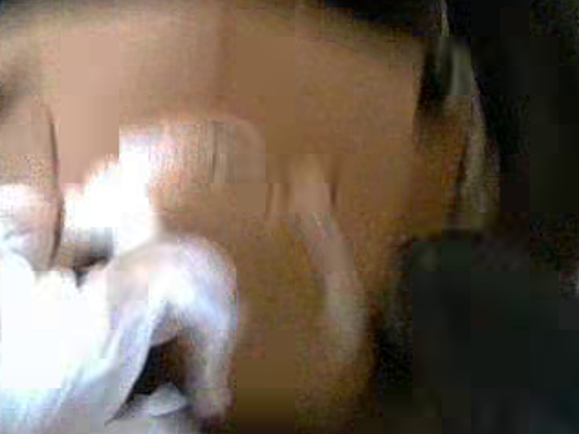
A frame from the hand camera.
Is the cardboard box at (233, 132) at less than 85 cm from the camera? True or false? true
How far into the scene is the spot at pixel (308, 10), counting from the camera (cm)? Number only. 37.6
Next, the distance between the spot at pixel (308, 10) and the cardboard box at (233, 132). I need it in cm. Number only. 8.5
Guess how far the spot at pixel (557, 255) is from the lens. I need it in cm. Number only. 30.2
